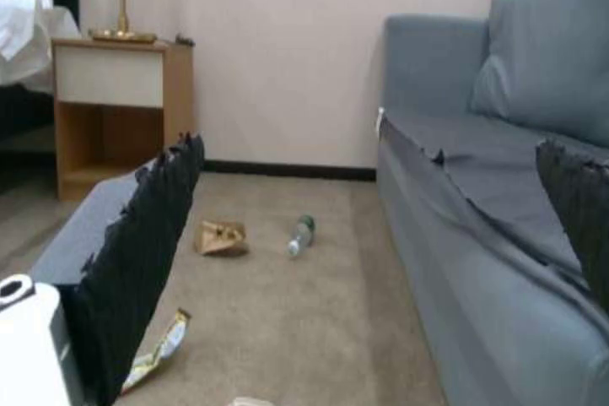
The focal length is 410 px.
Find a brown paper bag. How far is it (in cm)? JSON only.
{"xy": [223, 238], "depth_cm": 120.1}
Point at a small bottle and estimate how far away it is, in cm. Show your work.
Pixel: (304, 230)
Opposite edges: (294, 256), (311, 216)
Size in the image = sqrt((311 - 294)**2 + (256 - 216)**2) = 43 px
True size ~ 13.8 cm
Depth = focal length * true size / size in the image = 410 * 13.8 / 43 = 131.6 cm
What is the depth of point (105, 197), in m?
0.10
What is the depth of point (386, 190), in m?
1.40
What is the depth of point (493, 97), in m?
1.53
